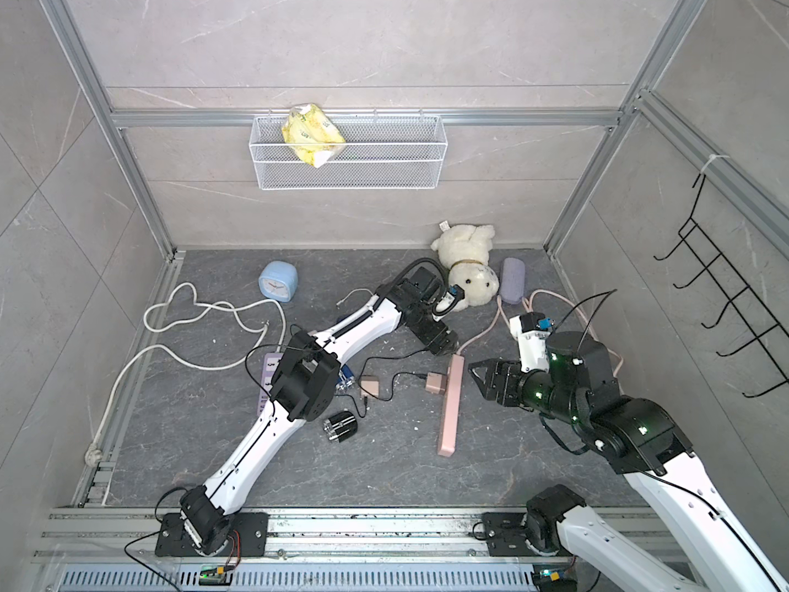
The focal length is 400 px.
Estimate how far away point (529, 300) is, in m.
1.09
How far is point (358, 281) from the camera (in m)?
1.15
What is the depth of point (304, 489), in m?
0.81
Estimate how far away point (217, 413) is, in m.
0.91
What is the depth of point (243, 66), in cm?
86.0
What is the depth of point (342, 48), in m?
0.83
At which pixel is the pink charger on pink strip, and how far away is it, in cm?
(433, 385), 92.6 cm
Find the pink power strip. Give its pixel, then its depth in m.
(455, 401), 0.885 m
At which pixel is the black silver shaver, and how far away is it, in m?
(342, 426), 0.855 m
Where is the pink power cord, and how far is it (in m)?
(545, 291), 1.105 m
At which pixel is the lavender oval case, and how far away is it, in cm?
(513, 268), 115.0 cm
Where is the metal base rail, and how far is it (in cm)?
(74, 552), 73.8 cm
